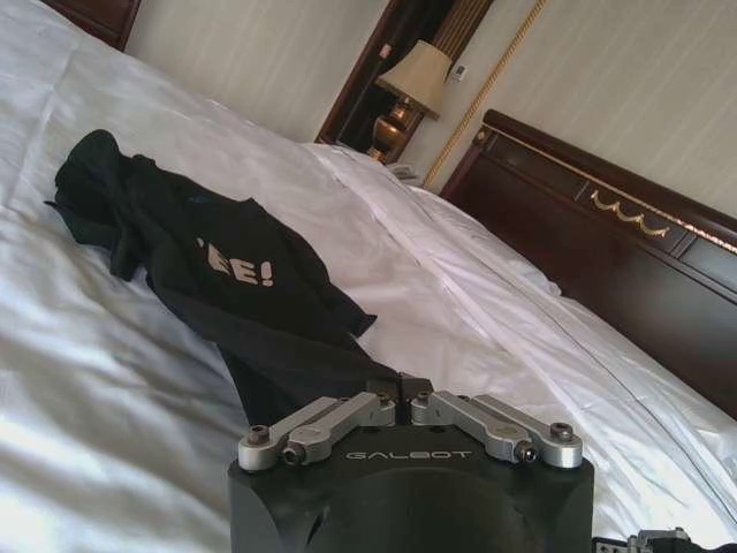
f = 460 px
Depth to the spot at (213, 32), please. Report lengths in m. -> 3.18 m
Can you measure the spot at (213, 32) to the spot at (194, 84)? Report lengths in m. -> 0.38 m
is the camera less than 0.49 m away from the spot at (445, 250) -> no
What's the camera depth reading for the spot at (714, 423)? Report lengths in m. -> 1.12 m
